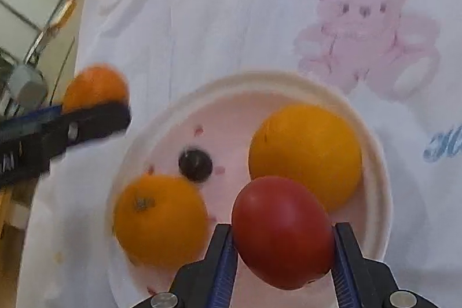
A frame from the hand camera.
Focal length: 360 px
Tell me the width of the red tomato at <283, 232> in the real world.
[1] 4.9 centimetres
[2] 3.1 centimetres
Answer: 2
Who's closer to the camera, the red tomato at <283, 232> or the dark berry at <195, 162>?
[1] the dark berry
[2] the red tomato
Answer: 2
